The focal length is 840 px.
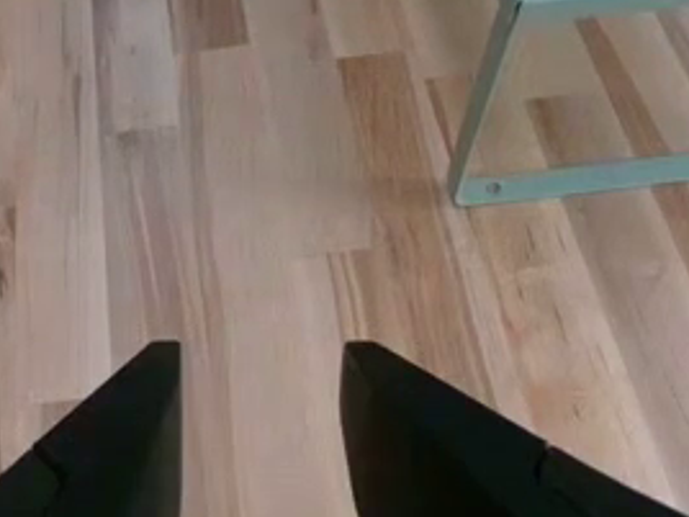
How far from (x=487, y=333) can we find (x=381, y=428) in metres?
0.30

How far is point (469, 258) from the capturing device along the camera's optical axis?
0.40 meters

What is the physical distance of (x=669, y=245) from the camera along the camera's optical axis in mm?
416

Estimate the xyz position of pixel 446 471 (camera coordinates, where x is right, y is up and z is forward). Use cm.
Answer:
(0.8, -1.8, 7.6)

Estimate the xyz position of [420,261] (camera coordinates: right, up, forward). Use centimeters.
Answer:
(3.3, -0.1, 40.2)

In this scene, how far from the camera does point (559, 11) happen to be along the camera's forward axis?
30.6 cm

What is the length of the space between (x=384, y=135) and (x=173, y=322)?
0.15 m

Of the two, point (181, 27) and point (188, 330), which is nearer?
point (188, 330)

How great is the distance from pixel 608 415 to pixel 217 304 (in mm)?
172

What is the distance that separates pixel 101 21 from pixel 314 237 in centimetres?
18.4

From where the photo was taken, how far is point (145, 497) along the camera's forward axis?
0.07 metres

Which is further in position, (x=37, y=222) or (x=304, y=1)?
(x=304, y=1)

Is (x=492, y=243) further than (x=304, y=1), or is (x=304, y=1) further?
(x=304, y=1)

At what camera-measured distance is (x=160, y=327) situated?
374mm

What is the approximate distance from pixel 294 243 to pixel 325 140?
0.06 m

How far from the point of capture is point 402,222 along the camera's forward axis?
41.1cm

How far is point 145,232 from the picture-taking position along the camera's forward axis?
395 millimetres

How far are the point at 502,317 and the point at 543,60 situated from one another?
154 millimetres

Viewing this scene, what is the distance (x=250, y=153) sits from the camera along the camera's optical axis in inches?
16.64

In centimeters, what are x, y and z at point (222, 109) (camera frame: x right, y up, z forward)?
(-6.5, 7.8, 43.5)

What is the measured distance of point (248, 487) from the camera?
1.130 feet

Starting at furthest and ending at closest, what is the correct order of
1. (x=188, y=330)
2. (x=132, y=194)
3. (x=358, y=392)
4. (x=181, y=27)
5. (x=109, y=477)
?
(x=181, y=27) → (x=132, y=194) → (x=188, y=330) → (x=358, y=392) → (x=109, y=477)

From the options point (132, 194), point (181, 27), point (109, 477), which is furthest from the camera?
point (181, 27)
